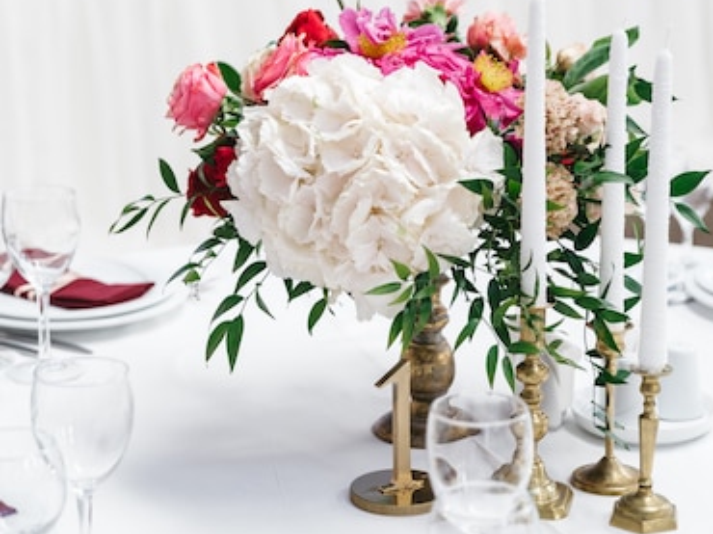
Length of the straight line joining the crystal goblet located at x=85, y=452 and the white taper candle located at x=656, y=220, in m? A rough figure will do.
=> 0.5 m.
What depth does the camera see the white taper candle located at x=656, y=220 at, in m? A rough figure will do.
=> 1.9 m.
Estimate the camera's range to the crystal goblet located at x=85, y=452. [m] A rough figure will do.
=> 1.8 m.
